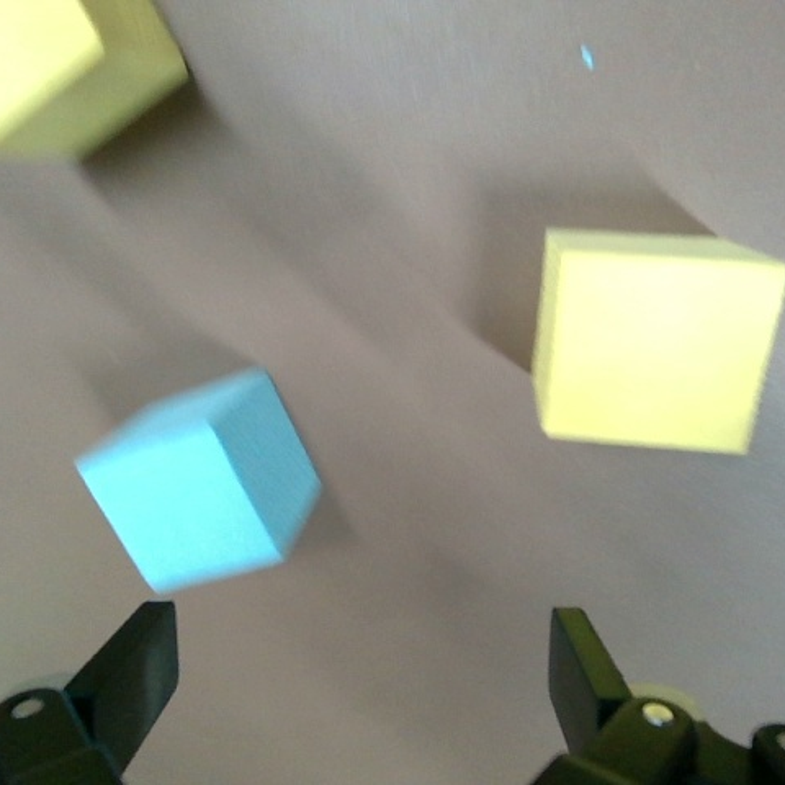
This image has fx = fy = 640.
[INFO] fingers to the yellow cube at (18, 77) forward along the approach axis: 0.044 m
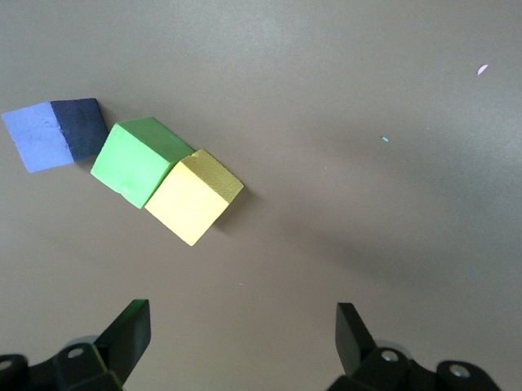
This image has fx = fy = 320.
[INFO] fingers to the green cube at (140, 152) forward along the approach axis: 0.127 m
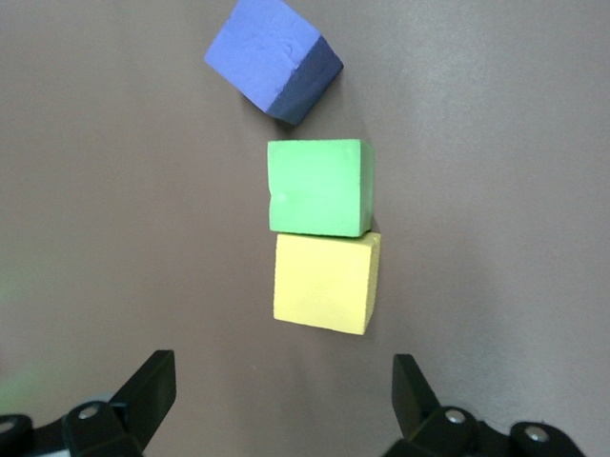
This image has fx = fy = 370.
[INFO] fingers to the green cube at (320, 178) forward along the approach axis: 0.075 m
